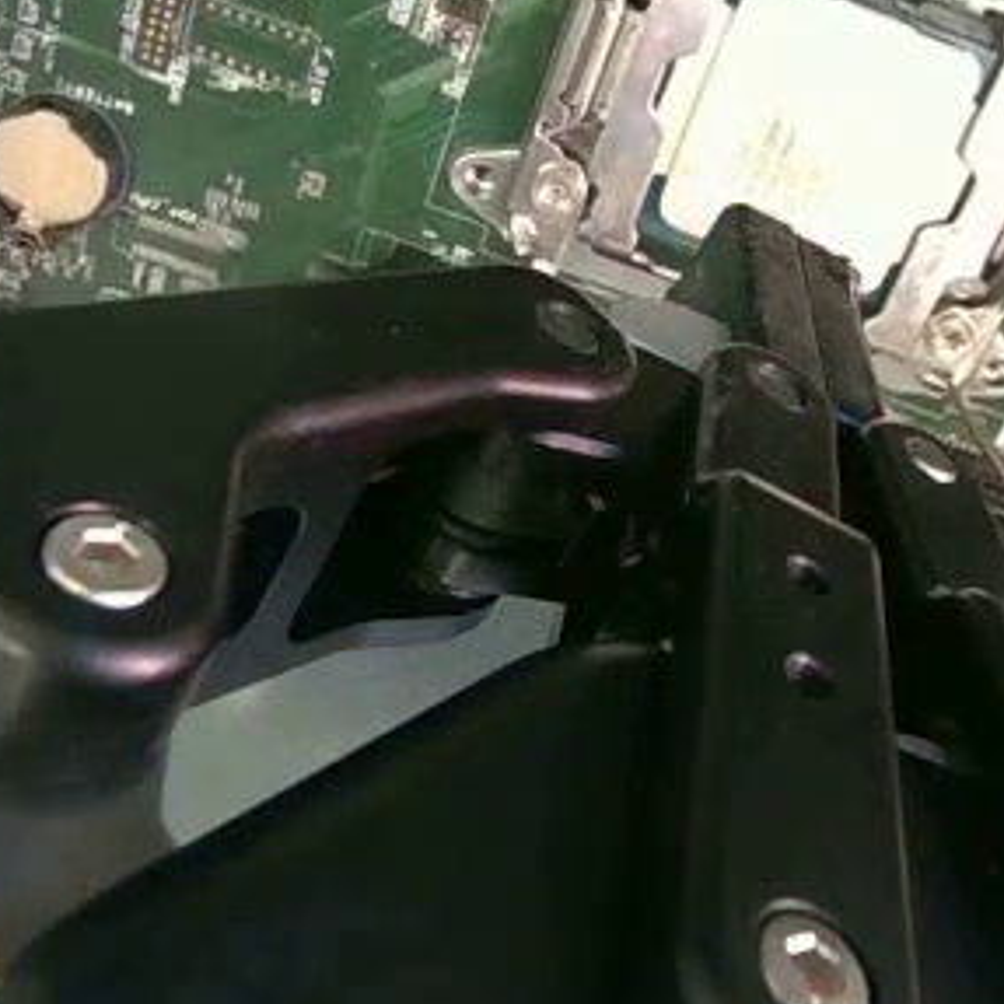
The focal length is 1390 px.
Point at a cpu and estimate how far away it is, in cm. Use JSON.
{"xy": [823, 110], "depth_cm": 21.5}
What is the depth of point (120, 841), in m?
0.069
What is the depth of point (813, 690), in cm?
8.4
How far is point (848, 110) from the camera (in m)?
0.215
